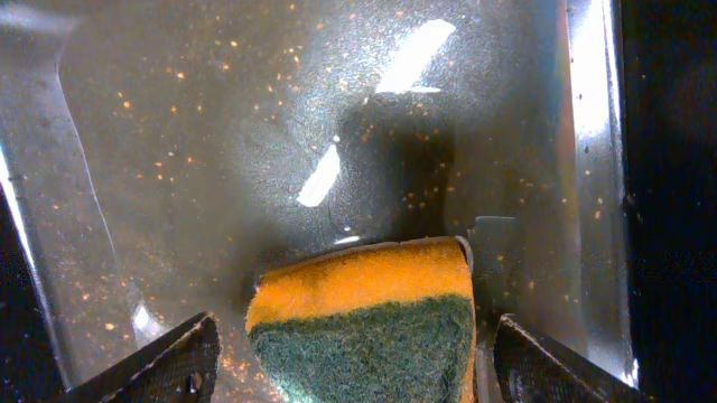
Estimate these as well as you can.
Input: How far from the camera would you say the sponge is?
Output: I'd estimate 3.2 in.
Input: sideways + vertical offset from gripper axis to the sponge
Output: Shift 0.1 in to the right and 0.5 in up.
